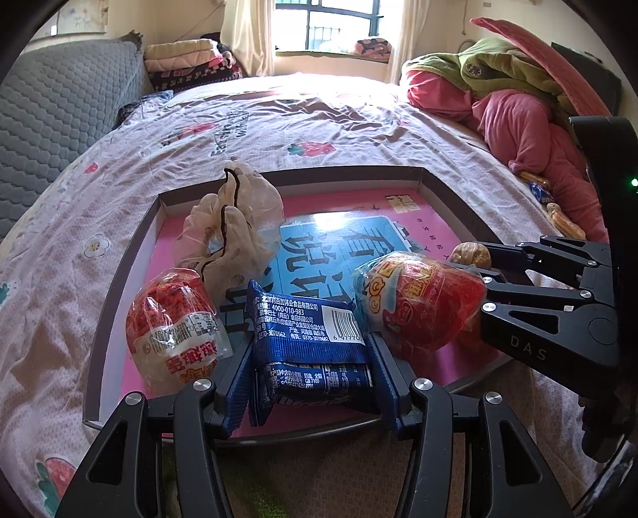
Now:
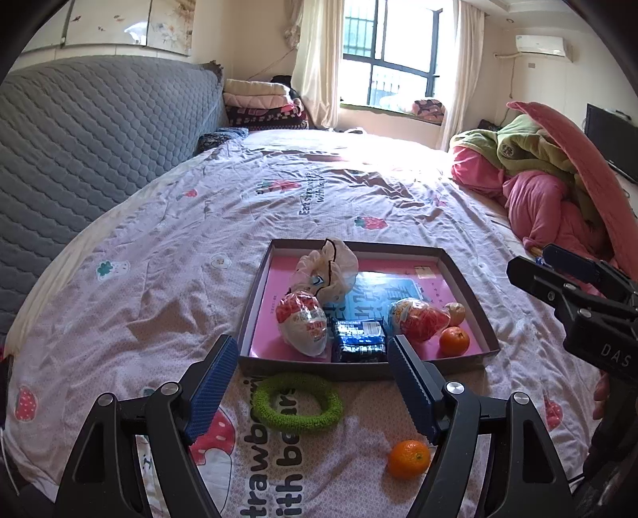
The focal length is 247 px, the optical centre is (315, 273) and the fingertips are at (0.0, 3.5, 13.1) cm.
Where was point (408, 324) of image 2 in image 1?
[402, 317]
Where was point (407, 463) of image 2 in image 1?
out of view
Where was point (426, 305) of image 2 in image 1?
[431, 265]
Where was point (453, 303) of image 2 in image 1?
[467, 246]
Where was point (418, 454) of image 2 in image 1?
out of view
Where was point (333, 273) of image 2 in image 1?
[229, 229]
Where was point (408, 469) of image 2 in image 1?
out of view
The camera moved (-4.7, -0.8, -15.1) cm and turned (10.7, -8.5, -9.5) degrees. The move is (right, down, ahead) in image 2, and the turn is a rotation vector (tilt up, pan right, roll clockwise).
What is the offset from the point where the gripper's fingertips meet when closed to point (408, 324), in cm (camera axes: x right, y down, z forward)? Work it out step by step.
Match in image 1: (402, 317)
Lens distortion: small
With the camera's turn undone = (402, 317) rotated by (-10.7, 8.5, 9.5) degrees = (439, 391)
Disparity in y = 391 - 324 = 67 px
Pixels from centre = 391 - 273 = 118 px
Depth = (focal length · move down - pixels from centre · move ahead) / disparity = (247 · (-0.8) - 118 · (-15.1)) / 67 = (-197.6 - (-1781.8)) / 67 = 1584.2 / 67 = 23.6 cm
Right of the camera ≈ 9.5 cm
Down from the camera ≈ 5.2 cm
Offset = (right, down, depth) - fingertips = (9.5, 5.2, 23.6) - (0.0, 3.5, 13.1) = (9.5, 1.7, 10.5) cm
If I closed now, would that point be between the fingertips? no
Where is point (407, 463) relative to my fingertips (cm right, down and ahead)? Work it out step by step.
Match in image 1: out of view, so can't triangulate
Depth ≈ 15.3 cm
Right of the camera ≈ 7.9 cm
Down from the camera ≈ 16.3 cm
Offset = (right, down, depth) - fingertips = (7.9, 16.3, 15.3) - (0.0, 3.5, 13.1) = (7.9, 12.8, 2.2) cm
If I closed now, would that point be between the fingertips? no
